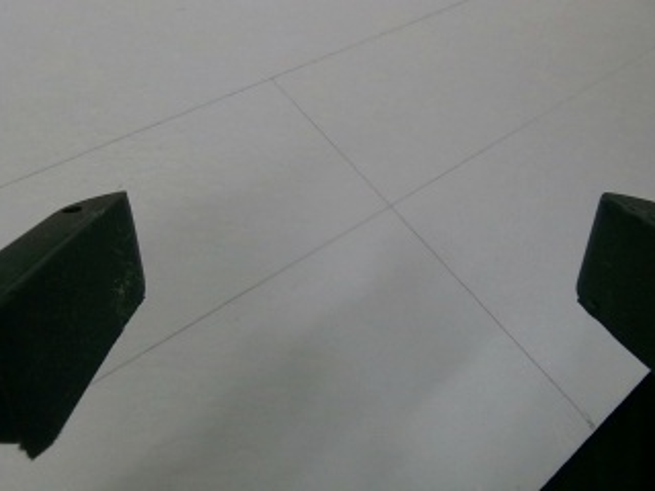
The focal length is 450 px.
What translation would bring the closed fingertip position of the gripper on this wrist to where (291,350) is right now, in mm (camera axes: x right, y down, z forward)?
(-18, 41, 46)

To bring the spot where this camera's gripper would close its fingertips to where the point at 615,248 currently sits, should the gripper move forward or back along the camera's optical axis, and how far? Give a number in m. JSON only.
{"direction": "back", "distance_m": 0.029}

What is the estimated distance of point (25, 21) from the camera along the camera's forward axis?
0.753 feet

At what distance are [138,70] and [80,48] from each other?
3.4 centimetres

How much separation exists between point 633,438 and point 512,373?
4.4 centimetres

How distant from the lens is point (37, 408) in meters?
0.062

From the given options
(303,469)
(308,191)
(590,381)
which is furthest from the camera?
(308,191)

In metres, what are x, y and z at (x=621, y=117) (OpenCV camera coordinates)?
(0.153, -0.067, 0.228)

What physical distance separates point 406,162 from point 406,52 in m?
0.079

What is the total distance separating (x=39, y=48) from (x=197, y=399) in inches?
7.68

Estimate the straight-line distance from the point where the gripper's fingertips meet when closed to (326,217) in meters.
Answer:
0.075

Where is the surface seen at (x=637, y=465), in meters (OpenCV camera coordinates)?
(0.102, 0.073, 0.144)

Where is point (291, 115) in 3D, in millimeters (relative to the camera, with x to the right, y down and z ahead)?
(-17, -61, 210)

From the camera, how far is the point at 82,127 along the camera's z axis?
0.196 m

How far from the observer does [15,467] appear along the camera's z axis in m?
0.129

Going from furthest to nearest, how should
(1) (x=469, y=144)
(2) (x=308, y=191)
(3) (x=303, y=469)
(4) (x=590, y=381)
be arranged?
(1) (x=469, y=144) > (2) (x=308, y=191) > (4) (x=590, y=381) > (3) (x=303, y=469)

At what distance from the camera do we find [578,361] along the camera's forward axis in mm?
160

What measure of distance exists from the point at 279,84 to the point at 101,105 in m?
0.083

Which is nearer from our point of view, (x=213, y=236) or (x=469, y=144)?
(x=213, y=236)

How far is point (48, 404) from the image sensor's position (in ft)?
0.210

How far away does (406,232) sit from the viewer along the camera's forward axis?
0.182 m

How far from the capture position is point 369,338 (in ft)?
0.518

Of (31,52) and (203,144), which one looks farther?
(31,52)

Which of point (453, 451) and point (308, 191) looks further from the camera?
point (308, 191)

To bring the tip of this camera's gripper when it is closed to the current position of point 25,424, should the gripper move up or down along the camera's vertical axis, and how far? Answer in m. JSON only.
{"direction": "down", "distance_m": 0.029}

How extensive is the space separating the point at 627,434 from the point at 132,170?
8.30 inches

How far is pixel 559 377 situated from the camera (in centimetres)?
15.6
